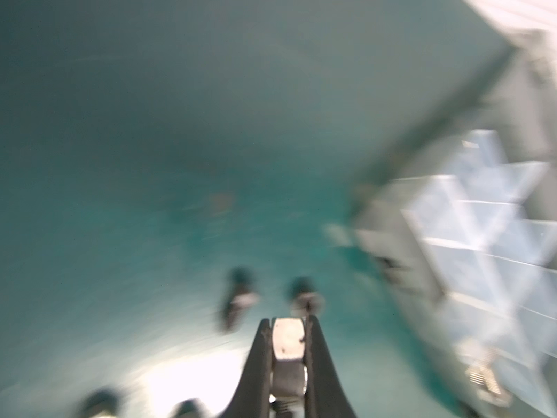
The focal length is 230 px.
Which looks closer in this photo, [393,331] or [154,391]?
[154,391]

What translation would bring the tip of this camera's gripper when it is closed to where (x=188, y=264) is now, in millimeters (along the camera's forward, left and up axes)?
(72, 65, 12)

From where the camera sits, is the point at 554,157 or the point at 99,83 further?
the point at 554,157

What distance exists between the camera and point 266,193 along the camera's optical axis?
0.187m

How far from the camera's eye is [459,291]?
244 millimetres

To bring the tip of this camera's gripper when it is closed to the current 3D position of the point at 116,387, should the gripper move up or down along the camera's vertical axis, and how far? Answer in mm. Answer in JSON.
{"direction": "down", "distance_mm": 58}

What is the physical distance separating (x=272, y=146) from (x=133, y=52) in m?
0.108

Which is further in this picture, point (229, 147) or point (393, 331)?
point (393, 331)

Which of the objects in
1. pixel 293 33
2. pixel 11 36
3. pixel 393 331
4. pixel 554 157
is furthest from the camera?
pixel 554 157

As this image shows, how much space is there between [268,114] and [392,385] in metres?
0.270

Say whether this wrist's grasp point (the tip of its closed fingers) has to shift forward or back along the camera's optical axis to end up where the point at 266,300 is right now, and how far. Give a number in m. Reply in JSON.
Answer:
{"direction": "forward", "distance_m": 0.093}

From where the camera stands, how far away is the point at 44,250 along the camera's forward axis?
0.141 meters

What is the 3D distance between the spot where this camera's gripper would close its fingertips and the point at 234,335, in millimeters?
100

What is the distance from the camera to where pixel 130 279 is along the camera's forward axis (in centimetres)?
15.6

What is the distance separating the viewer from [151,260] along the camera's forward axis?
16.0 centimetres

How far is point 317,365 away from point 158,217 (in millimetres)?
137

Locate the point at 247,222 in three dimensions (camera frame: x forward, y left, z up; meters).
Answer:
(0.182, 0.024, -0.009)

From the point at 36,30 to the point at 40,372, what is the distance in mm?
186

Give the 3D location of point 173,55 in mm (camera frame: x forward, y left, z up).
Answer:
(162, 73, 100)

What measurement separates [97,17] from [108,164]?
87mm

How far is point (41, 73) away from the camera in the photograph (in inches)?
5.44

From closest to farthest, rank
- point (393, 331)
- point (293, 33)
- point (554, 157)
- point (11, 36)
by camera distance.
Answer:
point (11, 36)
point (293, 33)
point (393, 331)
point (554, 157)

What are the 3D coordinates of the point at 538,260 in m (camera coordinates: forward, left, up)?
(0.233, -0.267, -0.049)

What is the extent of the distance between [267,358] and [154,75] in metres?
0.174

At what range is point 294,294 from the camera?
197 mm

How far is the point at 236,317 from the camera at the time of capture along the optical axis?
170 mm

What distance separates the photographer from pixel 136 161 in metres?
0.156
